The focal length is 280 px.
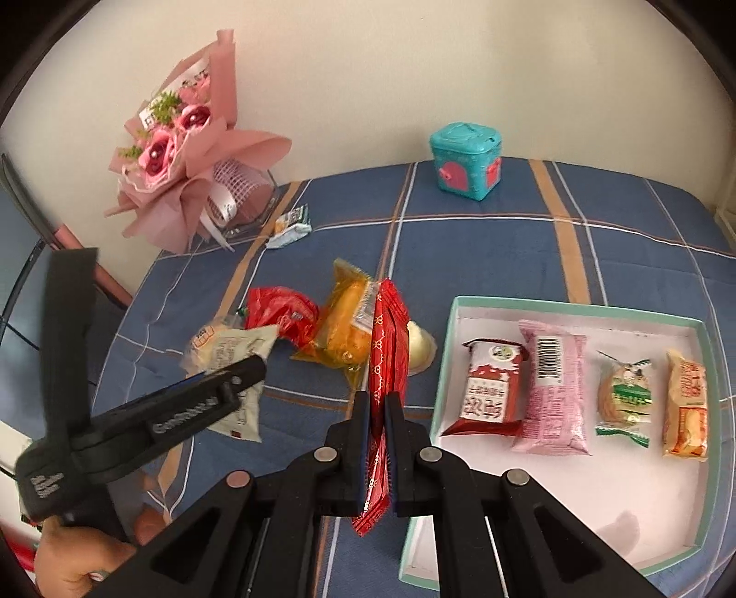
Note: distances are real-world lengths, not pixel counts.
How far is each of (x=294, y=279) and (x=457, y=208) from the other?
22.8 cm

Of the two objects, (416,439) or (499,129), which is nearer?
(416,439)

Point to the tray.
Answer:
(705, 368)

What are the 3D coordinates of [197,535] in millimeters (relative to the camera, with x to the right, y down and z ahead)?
(-42, 51, 44)

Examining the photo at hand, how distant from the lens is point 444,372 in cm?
20.9

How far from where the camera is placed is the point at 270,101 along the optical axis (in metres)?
0.355

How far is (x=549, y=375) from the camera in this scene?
17.1 centimetres

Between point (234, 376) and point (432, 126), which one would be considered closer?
point (234, 376)

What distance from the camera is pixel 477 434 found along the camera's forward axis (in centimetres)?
18.5

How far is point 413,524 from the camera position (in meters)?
0.161

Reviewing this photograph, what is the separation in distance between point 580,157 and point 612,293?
283mm

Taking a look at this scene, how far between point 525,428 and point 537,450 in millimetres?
20

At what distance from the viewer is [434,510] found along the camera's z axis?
6.3 centimetres

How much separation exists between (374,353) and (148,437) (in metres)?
0.104

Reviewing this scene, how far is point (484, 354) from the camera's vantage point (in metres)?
0.206

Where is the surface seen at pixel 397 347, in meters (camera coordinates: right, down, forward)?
(0.012, 0.012, 0.142)

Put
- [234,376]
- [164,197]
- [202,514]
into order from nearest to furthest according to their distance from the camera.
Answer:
[202,514] < [234,376] < [164,197]

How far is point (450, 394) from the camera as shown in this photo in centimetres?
22.0
